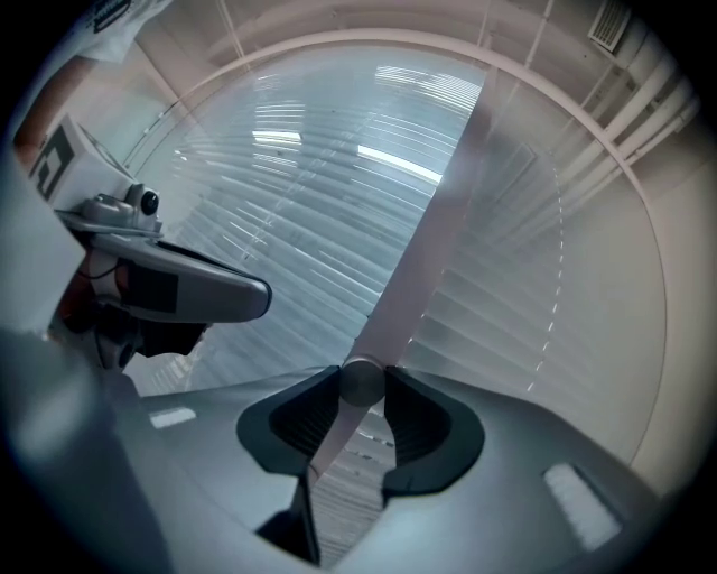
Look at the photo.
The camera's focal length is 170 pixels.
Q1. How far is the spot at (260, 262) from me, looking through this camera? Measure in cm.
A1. 20 centimeters

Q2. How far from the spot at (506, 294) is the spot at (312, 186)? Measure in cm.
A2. 29 centimeters

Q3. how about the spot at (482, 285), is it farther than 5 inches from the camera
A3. Yes

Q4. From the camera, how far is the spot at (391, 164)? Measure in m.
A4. 0.21 meters

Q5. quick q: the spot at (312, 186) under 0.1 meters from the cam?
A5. No

